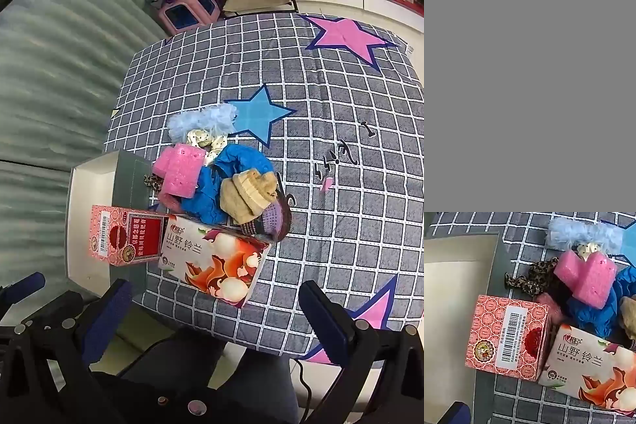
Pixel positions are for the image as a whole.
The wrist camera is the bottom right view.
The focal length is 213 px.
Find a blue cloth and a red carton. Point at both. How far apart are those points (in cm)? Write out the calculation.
Blue cloth: at (600, 306), depth ≈ 27.2 cm
Red carton: at (509, 342), depth ≈ 20.2 cm
Gap across the image ≈ 11.2 cm
Depth gap = 27.2 − 20.2 = 7.0 cm
Total distance = √(gap across the image² + depth gap²) = √(11.2² + 7.0²) = 13.2 cm
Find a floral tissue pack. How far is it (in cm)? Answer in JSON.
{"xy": [599, 373], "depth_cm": 28.4}
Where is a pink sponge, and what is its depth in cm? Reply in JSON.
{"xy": [588, 277], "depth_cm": 25.5}
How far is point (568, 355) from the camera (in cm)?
28.6
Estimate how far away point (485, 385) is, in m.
0.283
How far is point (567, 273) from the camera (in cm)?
26.7
